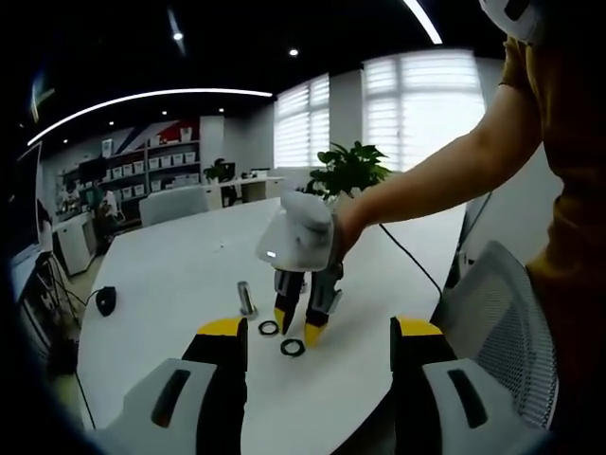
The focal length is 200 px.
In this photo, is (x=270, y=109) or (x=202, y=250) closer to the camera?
(x=202, y=250)

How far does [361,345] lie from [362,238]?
0.45 metres

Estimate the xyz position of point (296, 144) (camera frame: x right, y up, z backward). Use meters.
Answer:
(-0.312, 1.780, -3.785)

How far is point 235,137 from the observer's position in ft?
16.29

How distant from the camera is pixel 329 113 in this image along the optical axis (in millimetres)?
2903

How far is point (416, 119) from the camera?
2004 millimetres

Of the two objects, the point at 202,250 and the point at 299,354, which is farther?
the point at 202,250

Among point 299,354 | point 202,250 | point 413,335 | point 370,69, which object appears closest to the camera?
point 413,335

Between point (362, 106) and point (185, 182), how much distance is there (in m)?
4.22

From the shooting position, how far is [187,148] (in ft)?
12.99

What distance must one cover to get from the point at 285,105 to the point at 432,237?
4.33m

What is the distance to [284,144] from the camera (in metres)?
4.09

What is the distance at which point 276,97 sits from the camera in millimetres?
3902

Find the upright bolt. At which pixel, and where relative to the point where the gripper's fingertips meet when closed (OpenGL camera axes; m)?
[246,299], offset (-0.110, -0.049, -0.184)

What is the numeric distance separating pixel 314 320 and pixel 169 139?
5.38 metres

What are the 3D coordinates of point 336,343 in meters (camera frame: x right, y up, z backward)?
(0.036, -0.164, -0.261)

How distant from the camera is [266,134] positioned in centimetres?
442.3

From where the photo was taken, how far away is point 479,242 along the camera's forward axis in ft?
5.18
